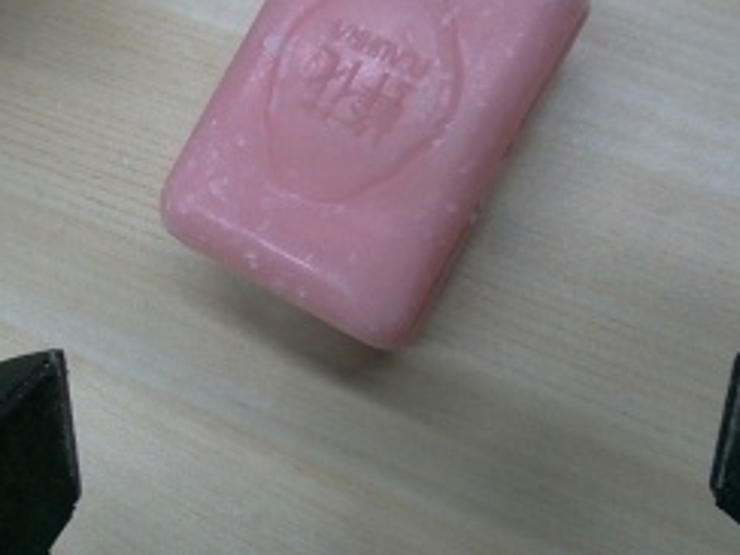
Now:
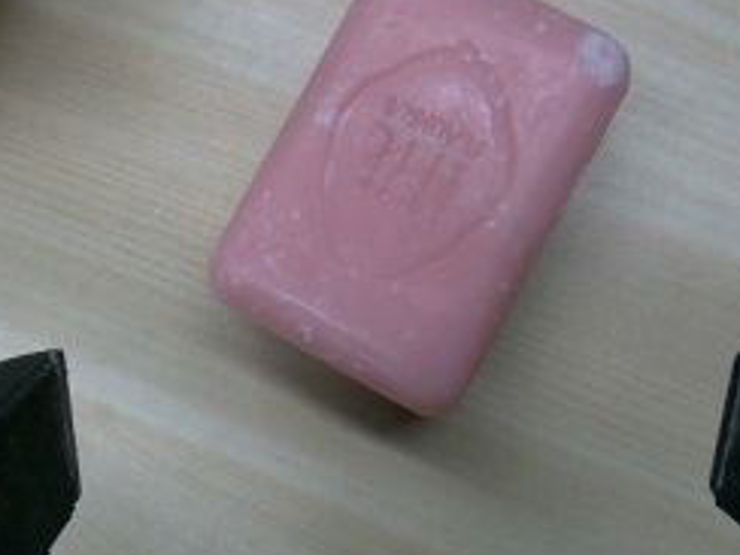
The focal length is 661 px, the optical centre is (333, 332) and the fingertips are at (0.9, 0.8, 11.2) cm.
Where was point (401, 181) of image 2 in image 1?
[345, 103]
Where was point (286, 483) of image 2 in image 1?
[248, 429]
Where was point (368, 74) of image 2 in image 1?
[314, 0]
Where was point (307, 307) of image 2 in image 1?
[251, 233]
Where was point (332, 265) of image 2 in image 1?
[275, 189]
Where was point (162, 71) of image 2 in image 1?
[133, 24]
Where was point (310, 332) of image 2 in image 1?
[255, 258]
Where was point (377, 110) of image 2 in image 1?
[322, 35]
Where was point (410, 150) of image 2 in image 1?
[355, 72]
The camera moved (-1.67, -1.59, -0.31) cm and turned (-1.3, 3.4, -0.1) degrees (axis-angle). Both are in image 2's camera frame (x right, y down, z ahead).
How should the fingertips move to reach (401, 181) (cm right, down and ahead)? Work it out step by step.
Match in image 1: (345, 103)
Lens distortion: small
Corrected for the turn = (345, 103) rotated by (1.3, -3.4, 0.1) degrees = (306, 86)
Parallax in x = 306 - 401 = -95 px
Pixels from centre = 306 - 333 = -27 px
Depth = (focal length * move right - pixels from centre * move ahead) / parallax = (661 * (-1.67) - (-27) * (-0.31)) / (-95) = (-1103.87 - 8.37) / (-95) = -1112.24 / (-95) = 11.7 cm
Right of the camera = (x - centre x) * depth / focal length = (401 - 333) * 11.7 / 661 = 1.2 cm
Down from the camera = (y - centre y) * depth / focal length = (181 - 332) * 11.7 / 661 = -2.7 cm
From the fingertips = (right, down, depth) - fingertips = (1.2, -2.7, 11.7) - (0.9, 0.8, 11.2) = (0.3, -3.5, 0.5) cm
Would closing now pinch that exact spot? no
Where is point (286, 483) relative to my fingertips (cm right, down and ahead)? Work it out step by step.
Match in image 1: (248, 429)
Lens distortion: small
Corrected for the turn = (248, 429) rotated by (1.3, -3.4, 0.1) degrees = (208, 414)
Parallax in x = 208 - 286 = -78 px
Pixels from centre = 208 - 333 = -125 px
Depth = (focal length * move right - pixels from centre * move ahead) / parallax = (661 * (-1.67) - (-125) * (-0.31)) / (-78) = (-1103.87 - 38.75) / (-78) = -1142.62 / (-78) = 14.6 cm
Right of the camera = (x - centre x) * depth / focal length = (286 - 333) * 14.6 / 661 = -1.0 cm
Down from the camera = (y - centre y) * depth / focal length = (483 - 332) * 14.6 / 661 = 3.3 cm
From the fingertips = (right, down, depth) - fingertips = (-1.0, 3.3, 14.6) - (0.9, 0.8, 11.2) = (-1.9, 2.5, 3.4) cm
Would closing now pinch that exact spot? no
